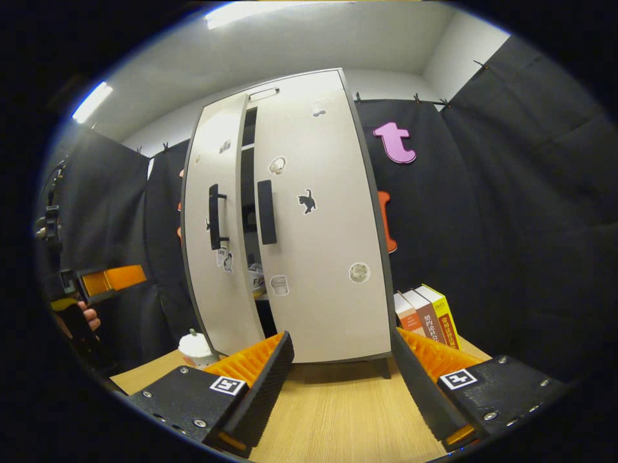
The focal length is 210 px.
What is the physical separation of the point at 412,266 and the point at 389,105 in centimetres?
103.6

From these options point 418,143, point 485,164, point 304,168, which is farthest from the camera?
point 418,143

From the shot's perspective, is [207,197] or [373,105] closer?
[207,197]

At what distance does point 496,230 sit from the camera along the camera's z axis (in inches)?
25.06

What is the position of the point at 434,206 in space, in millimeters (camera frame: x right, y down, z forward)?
(566, -134, 806)

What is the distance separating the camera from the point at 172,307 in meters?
0.861

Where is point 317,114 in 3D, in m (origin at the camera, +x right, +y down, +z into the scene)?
(0.012, -0.365, 0.480)

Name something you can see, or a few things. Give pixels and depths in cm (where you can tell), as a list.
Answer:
- white shoe (256,281): 48.1 cm
- cabinet (318,249): 43.8 cm
- table (335,411)

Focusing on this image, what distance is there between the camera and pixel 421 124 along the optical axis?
35.25 inches

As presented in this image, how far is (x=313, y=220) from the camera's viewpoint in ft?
1.463

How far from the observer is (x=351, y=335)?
1.334 ft

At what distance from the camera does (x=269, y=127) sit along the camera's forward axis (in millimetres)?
500

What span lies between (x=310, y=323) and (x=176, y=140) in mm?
1769

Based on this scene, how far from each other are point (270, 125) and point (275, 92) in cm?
18.8

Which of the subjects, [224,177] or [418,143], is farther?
[418,143]

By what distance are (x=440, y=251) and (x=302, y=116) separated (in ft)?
2.681

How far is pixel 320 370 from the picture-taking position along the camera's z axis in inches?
19.75

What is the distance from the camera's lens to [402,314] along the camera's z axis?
16.04 inches
